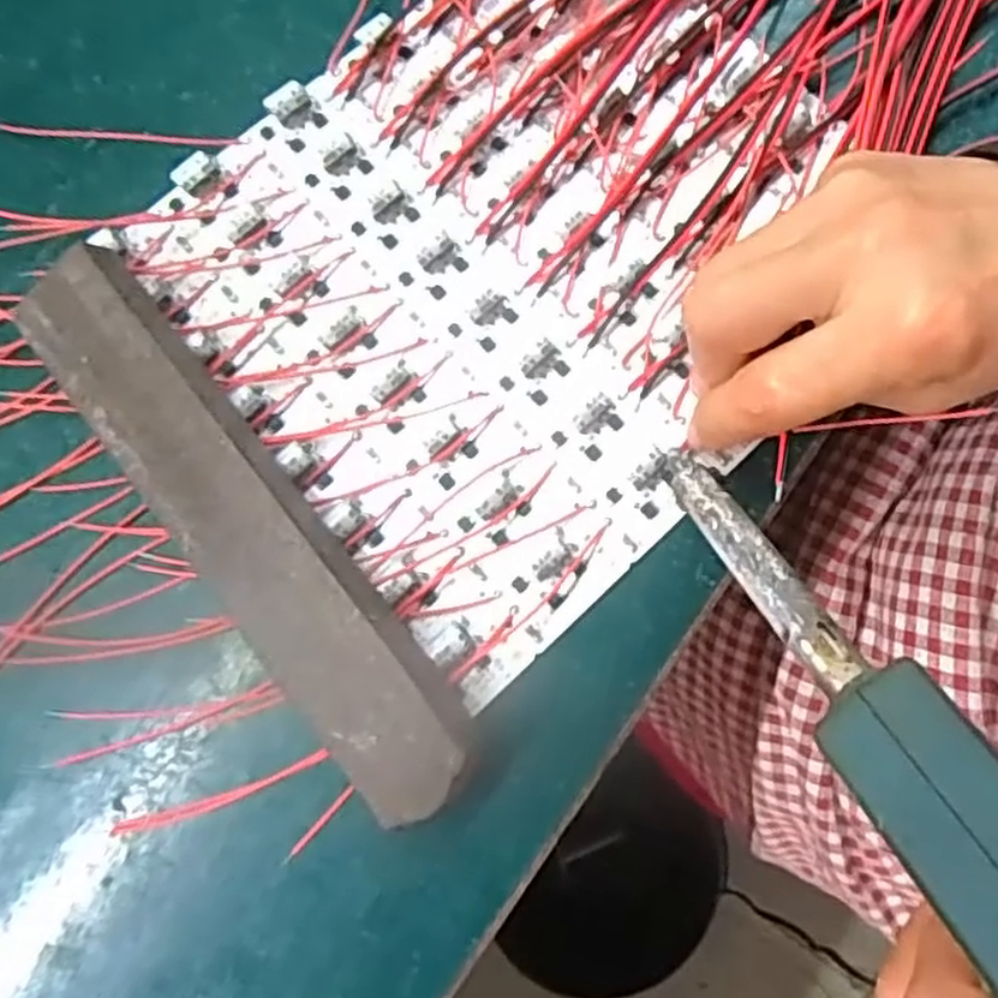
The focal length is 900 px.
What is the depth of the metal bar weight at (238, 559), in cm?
27.0
